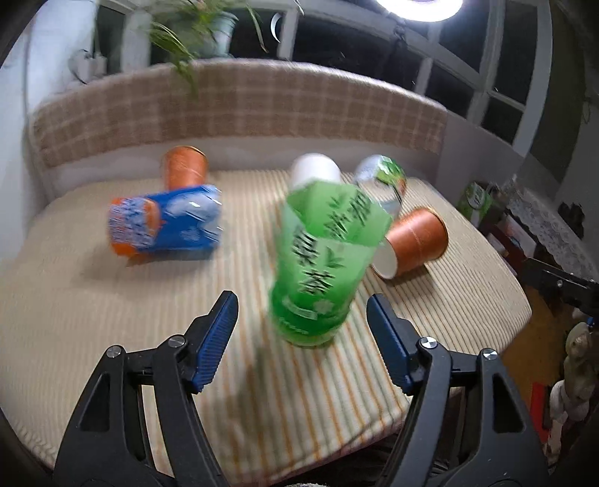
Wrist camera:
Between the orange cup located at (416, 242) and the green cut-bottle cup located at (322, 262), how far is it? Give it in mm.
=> Approx. 155 millimeters
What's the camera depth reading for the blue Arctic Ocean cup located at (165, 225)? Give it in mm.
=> Approx. 192 millimeters
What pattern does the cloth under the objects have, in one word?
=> Striped
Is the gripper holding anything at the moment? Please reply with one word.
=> No
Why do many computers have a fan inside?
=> The fan moves air through the computer to keep its parts from overheating.
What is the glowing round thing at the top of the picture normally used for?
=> Lighting up a room
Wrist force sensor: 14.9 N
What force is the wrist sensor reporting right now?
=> The wrist sensor is reporting a force of 14.9 N.
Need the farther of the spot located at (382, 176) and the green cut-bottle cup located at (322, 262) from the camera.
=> The spot located at (382, 176)
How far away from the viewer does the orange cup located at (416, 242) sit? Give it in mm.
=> Approx. 222 millimeters
